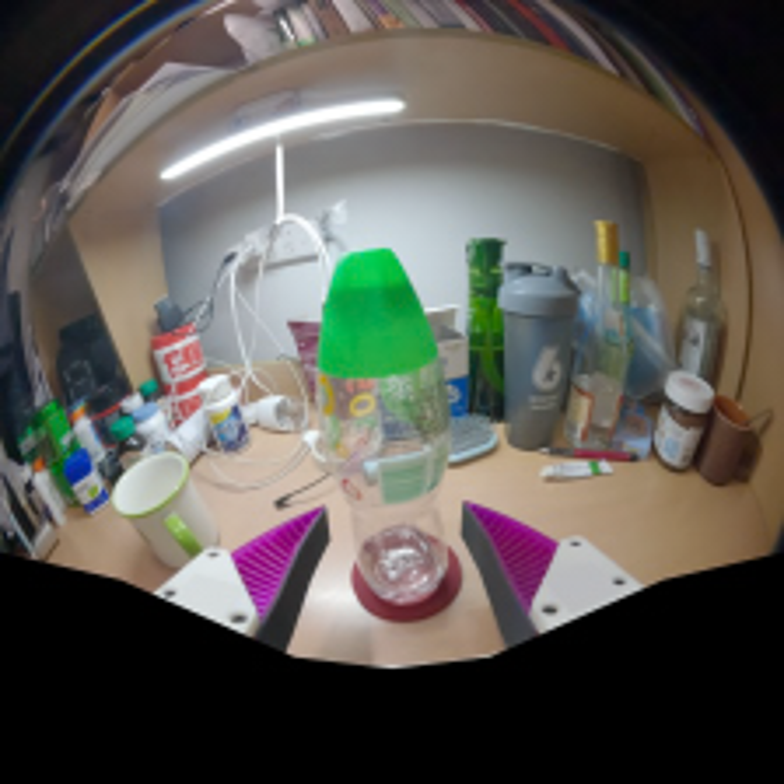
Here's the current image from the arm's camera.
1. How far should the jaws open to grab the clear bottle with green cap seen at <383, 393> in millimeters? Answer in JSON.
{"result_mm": 53}
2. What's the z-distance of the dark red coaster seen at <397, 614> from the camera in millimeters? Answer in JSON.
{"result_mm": 184}
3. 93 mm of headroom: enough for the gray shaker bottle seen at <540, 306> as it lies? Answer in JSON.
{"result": false}
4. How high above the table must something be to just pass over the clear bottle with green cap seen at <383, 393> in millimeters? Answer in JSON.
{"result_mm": 232}
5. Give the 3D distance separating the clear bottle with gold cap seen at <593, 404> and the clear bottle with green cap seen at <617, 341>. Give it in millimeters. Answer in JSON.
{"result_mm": 80}
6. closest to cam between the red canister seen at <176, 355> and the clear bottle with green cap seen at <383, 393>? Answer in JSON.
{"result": "clear bottle with green cap"}
